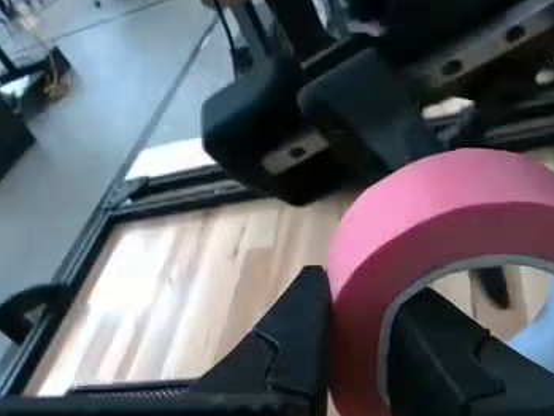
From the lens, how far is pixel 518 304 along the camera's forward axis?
0.435 metres

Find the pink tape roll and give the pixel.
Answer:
(492, 280)

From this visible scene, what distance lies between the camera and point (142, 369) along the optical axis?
1.816 feet

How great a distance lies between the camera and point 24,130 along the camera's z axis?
3.273m

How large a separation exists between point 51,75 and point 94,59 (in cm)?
46.8

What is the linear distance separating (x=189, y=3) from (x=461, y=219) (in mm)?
4455

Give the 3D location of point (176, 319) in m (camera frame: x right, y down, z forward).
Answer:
(-0.111, 0.126, 0.584)

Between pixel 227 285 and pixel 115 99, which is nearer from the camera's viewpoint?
pixel 227 285

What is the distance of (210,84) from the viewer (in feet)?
9.555

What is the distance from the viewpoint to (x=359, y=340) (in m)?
0.089

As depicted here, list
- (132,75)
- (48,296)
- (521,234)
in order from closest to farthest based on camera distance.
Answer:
(521,234) < (48,296) < (132,75)

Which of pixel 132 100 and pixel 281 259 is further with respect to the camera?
pixel 132 100

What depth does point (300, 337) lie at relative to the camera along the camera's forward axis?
74 millimetres

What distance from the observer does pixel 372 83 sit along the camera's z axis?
0.148 meters

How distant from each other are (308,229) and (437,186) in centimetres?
51.2

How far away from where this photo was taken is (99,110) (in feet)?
10.933

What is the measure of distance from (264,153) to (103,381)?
470 millimetres

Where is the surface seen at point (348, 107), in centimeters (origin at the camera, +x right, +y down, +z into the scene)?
(2.1, -2.9, 15.0)
